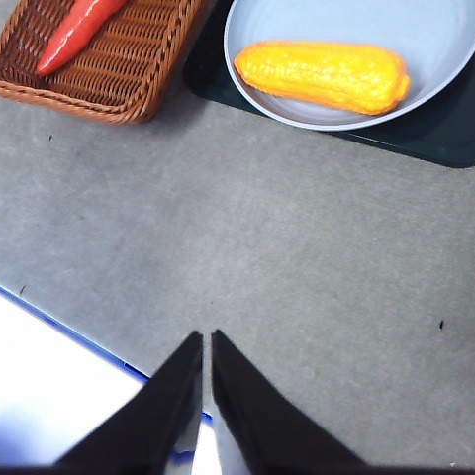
Imagine someone sliding the plate seen at <435, 34> over to the orange-yellow corn. Right or left, in the image? Return JSON.
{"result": "left"}
Relative to the black tray seen at <455, 131>, where is the orange-yellow corn seen at <360, 78> along the camera's left/right, up/down and forward/back axes? Measure in centimeters. Use signs: + is right and down and forward. Return JSON.
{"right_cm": -7.2, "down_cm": -3.5, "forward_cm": -1.0}
Versus the brown wicker basket seen at <116, 81>, is the black tray seen at <455, 131> further right or further left in the image? Return JSON.
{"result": "right"}
Where the carrot is the reference, is the orange-yellow corn right or left of it in the photo? Return JSON.
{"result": "right"}
Which is it in the photo: is the black tray seen at <455, 131> up or down from the plate seen at <435, 34>? Return JSON.
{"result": "down"}
